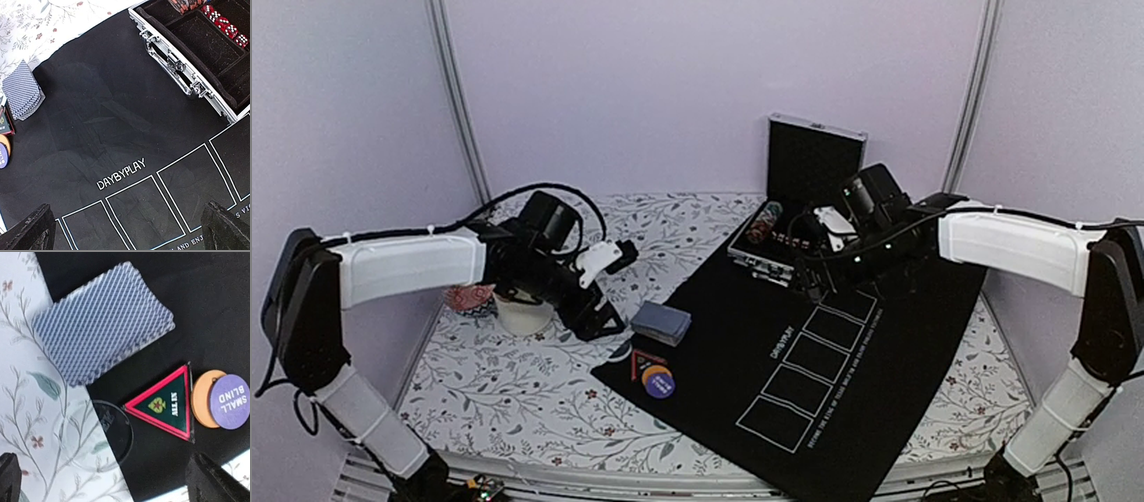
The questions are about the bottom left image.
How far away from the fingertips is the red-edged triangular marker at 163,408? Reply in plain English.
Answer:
Distance is 102 mm.
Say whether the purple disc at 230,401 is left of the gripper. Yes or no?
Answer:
no
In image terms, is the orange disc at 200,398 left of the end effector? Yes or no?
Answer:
no
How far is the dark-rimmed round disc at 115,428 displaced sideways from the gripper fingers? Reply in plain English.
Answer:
For the dark-rimmed round disc at 115,428: 10 mm to the right.
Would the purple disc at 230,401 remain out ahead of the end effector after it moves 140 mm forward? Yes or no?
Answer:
no
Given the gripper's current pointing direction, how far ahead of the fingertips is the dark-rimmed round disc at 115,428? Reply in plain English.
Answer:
The dark-rimmed round disc at 115,428: 75 mm.
